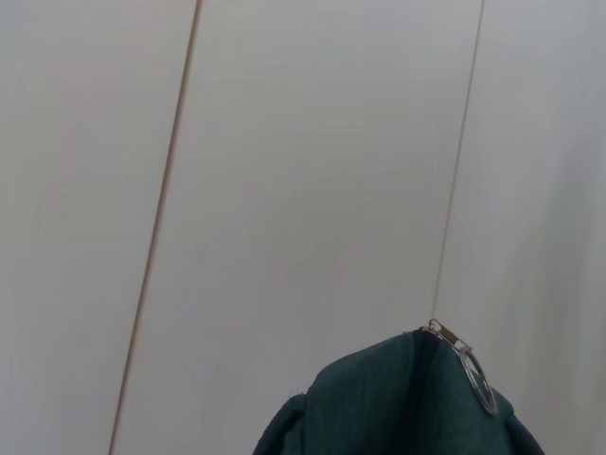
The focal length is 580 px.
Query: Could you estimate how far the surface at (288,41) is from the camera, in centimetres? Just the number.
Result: 45.7
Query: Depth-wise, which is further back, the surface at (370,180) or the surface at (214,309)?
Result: surface at (370,180)
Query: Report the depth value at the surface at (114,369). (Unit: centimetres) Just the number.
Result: 37.1
